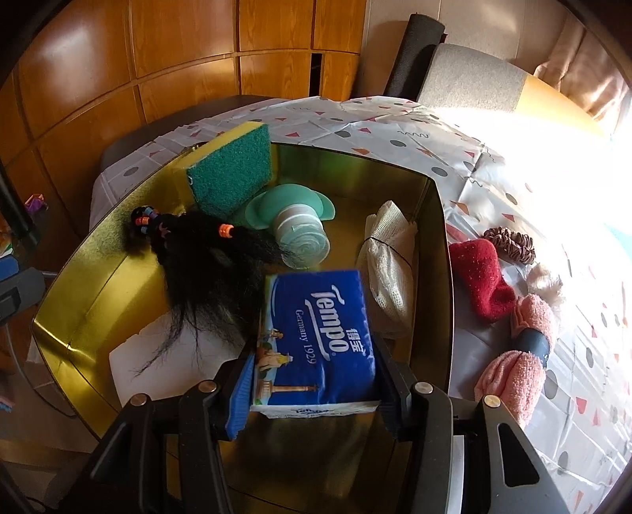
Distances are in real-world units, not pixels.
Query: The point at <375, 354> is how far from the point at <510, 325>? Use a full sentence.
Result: Taking depth into account, the point at <510, 325> and the point at <375, 354> are 16.1 cm apart.
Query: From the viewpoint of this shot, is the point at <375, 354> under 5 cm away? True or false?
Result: False.
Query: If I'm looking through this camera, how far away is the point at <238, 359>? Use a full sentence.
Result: Relative to the camera, the point at <238, 359> sits at a depth of 9.5 cm.
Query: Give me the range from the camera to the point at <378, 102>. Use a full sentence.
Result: Along the camera's viewing axis, the point at <378, 102> is 61.5 cm out.
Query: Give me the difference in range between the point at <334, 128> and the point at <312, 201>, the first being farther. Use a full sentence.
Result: The additional distance from the camera to the point at <334, 128>, beyond the point at <312, 201>, is 20.7 cm.
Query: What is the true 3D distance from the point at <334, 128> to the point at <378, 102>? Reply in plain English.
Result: Straight-line distance, the point at <334, 128> to the point at <378, 102>: 39.4 cm.
